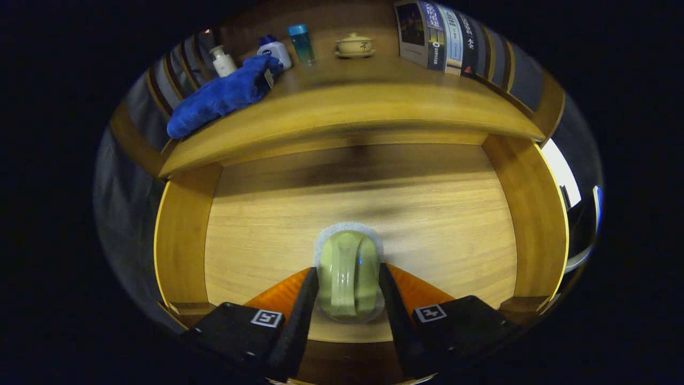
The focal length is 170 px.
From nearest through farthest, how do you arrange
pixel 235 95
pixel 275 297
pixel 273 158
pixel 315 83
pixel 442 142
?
1. pixel 275 297
2. pixel 235 95
3. pixel 315 83
4. pixel 442 142
5. pixel 273 158

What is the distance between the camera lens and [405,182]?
22.7cm

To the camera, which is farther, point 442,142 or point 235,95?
point 442,142

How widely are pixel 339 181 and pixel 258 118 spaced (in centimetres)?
14.2

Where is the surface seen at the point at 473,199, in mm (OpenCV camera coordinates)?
(177, -1, 200)

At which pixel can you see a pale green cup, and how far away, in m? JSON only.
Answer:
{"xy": [348, 276], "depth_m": 0.133}

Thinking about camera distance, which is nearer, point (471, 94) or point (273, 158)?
point (471, 94)

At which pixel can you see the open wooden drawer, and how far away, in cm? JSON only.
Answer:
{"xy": [427, 214], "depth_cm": 20.1}

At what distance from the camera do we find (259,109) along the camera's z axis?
167mm

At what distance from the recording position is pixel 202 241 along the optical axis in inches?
8.38

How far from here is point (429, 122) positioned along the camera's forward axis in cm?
12.5

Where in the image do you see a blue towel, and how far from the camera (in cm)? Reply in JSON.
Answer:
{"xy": [224, 95], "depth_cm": 13.2}

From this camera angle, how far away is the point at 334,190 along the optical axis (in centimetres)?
23.4

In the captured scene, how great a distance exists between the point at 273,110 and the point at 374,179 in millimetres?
163

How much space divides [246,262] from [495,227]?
1.152 feet

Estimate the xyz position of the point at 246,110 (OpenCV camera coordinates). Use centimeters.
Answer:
(-13.4, -13.4, 17.4)

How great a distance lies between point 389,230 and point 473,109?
192mm

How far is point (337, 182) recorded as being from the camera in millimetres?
239

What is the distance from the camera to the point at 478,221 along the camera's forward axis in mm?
184

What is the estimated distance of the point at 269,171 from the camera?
0.27m
